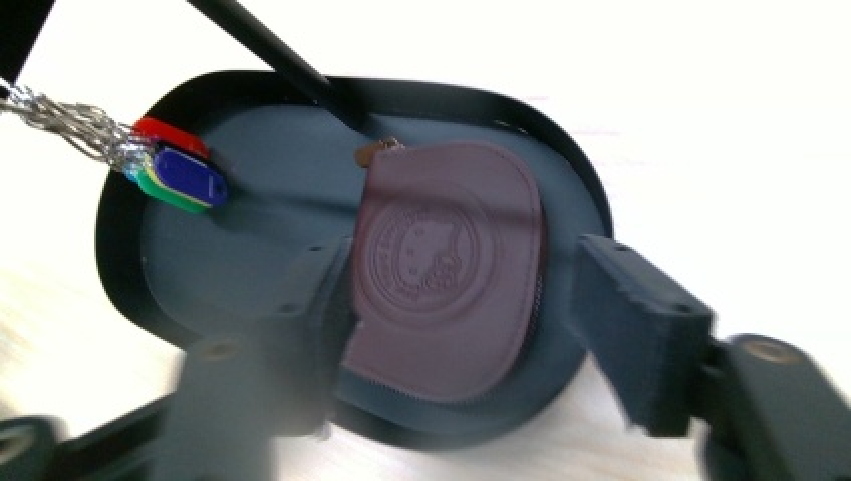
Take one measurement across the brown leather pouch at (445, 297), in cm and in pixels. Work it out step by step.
True size ≈ 10.5 cm
Edge pixels: (438, 401), (456, 143)
Size in pixels = √((456 − 438)² + (401 − 143)²) = 259 px
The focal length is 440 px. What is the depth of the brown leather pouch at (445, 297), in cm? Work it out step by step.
Distance = focal length × true size ÷ size in pixels = 440 × 10.5 ÷ 259 = 17.8 cm
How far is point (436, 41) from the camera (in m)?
0.239
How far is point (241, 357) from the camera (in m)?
0.065
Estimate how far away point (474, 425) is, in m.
0.183
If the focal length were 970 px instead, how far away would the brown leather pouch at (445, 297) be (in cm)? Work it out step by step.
Distance = focal length × true size ÷ size in pixels = 970 × 10.5 ÷ 259 = 39.3 cm
